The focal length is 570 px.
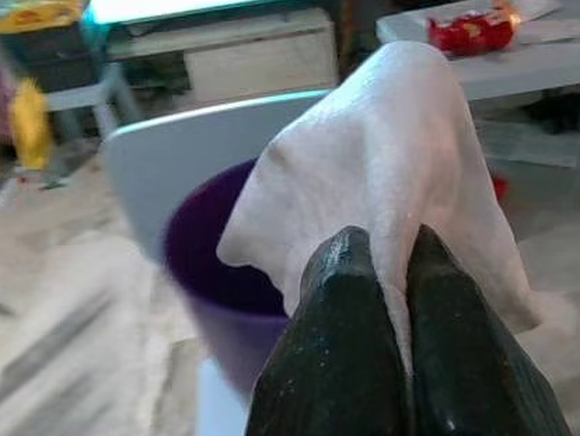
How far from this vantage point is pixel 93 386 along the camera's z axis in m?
1.18

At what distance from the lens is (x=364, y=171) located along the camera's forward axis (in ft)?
0.32

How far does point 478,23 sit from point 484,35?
0.093 feet

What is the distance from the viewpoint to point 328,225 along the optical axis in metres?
0.12

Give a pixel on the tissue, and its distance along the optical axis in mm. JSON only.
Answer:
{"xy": [381, 145], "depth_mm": 94}

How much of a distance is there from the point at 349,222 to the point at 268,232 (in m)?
0.03

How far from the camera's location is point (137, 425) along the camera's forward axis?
1.08 meters

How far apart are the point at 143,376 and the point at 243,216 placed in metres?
1.12

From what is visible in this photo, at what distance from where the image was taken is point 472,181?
0.385 feet

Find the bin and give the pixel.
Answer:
(209,265)

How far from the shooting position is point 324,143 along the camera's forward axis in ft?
0.37

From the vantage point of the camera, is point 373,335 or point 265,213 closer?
point 373,335

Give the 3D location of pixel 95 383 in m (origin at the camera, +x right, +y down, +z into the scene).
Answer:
(-0.389, 0.333, 1.183)

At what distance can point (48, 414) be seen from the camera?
3.739 ft

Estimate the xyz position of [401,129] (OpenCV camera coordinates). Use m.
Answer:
(0.019, -0.015, 0.096)

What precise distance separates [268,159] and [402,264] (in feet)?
0.20

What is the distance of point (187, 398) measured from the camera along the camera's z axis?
3.647 feet

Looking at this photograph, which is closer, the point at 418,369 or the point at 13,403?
the point at 418,369

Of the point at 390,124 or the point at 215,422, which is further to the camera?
the point at 215,422
